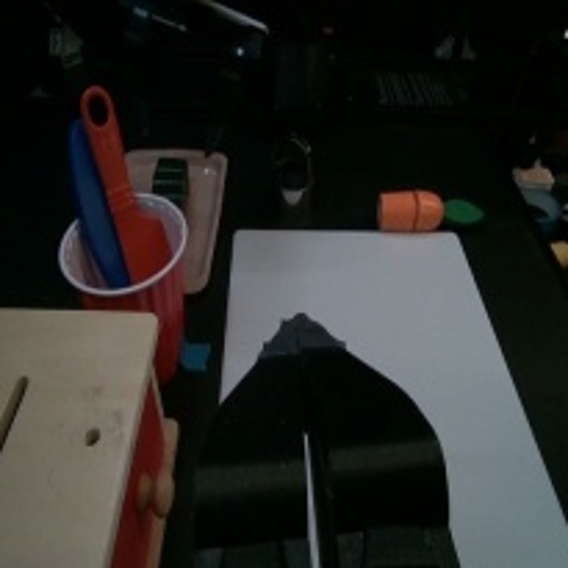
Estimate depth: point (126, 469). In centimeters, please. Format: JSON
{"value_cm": 22.5}

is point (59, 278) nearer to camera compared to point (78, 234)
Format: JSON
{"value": false}

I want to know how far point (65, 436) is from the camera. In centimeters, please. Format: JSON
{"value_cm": 23.2}

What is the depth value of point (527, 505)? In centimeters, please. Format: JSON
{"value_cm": 31.6}

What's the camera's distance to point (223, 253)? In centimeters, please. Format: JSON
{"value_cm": 48.7}

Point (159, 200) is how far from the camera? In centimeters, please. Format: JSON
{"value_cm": 37.7}

